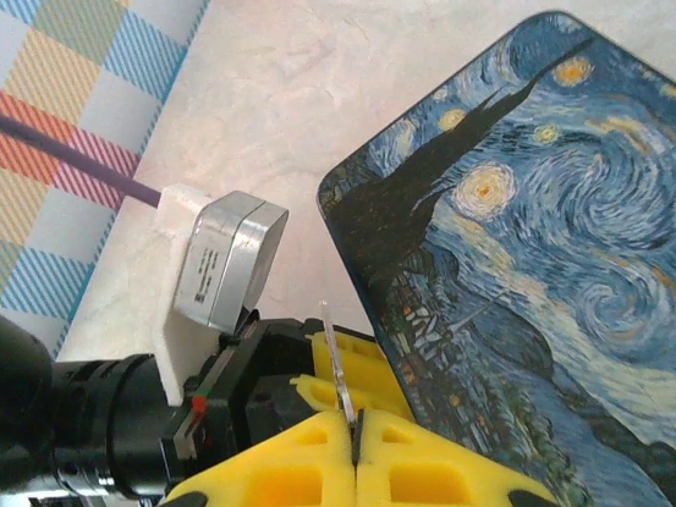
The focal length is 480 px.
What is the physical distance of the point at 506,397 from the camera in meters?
0.151

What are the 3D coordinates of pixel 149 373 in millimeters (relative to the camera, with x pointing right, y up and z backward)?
(-78, -50, -199)

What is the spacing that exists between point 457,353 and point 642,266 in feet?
0.206

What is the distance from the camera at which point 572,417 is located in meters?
0.139

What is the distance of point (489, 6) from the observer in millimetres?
315

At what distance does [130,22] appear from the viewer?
664 mm

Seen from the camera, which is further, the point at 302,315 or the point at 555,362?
the point at 302,315

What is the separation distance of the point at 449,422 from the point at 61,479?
0.152 metres

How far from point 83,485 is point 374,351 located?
129 mm

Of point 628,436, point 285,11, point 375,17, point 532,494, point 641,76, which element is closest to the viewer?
point 532,494

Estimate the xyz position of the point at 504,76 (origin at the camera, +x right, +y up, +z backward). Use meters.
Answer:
(0.066, 0.071, -0.190)

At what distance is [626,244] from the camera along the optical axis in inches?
5.67

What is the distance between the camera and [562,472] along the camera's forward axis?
0.136m

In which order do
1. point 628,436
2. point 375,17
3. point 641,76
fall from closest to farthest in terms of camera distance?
point 628,436 < point 641,76 < point 375,17

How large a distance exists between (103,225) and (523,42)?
65.9 cm

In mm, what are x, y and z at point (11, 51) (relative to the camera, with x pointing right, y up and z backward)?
(-396, 245, -588)

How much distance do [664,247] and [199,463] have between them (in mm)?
163

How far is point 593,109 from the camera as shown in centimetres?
16.4

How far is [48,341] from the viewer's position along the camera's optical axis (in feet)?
2.257

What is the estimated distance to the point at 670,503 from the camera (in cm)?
11.9

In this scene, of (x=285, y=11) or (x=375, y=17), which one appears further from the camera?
(x=285, y=11)

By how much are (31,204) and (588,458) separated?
0.703 m

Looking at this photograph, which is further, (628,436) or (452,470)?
(628,436)
